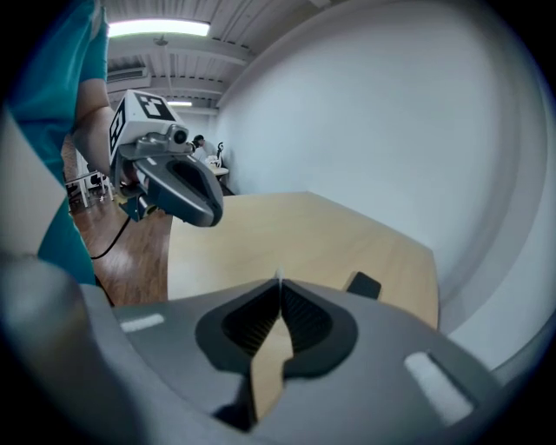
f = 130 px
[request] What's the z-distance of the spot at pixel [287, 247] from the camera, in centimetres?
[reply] 37.9 centimetres
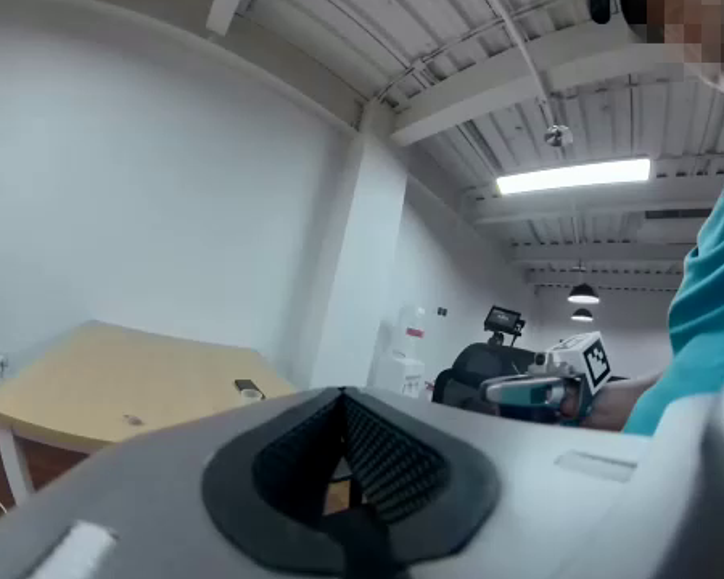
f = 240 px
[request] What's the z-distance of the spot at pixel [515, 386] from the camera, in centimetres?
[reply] 25.9 centimetres
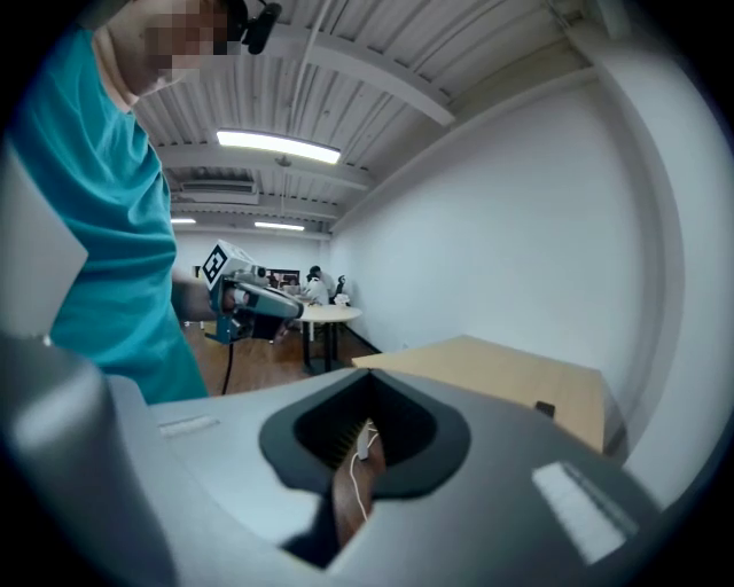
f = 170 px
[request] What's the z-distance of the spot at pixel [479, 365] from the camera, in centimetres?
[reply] 72.9 centimetres
